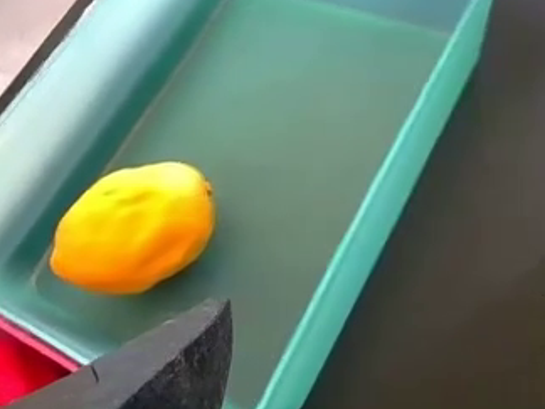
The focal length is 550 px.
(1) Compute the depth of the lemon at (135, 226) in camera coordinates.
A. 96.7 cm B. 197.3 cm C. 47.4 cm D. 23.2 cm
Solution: D
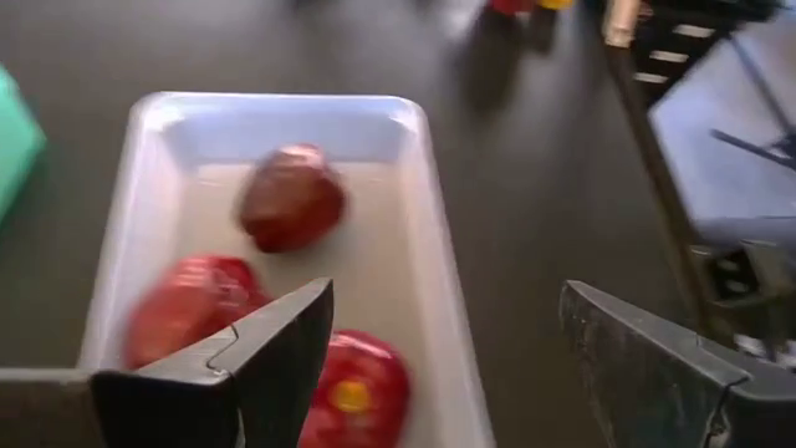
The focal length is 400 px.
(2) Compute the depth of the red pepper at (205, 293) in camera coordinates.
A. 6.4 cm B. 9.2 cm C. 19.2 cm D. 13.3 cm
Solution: C
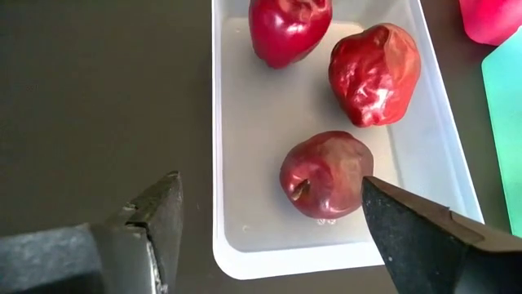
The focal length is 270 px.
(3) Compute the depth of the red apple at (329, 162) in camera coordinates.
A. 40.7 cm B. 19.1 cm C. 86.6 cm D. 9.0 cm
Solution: B
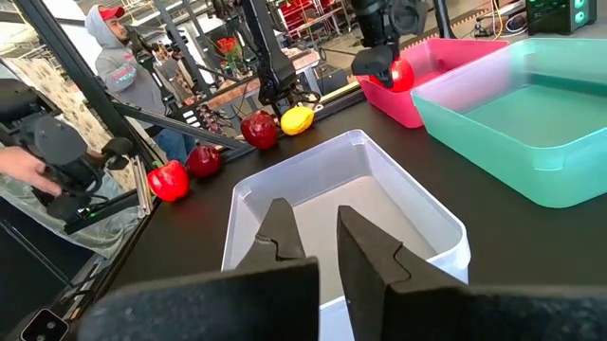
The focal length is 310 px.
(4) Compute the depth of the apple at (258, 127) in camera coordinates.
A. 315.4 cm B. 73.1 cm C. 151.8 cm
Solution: B
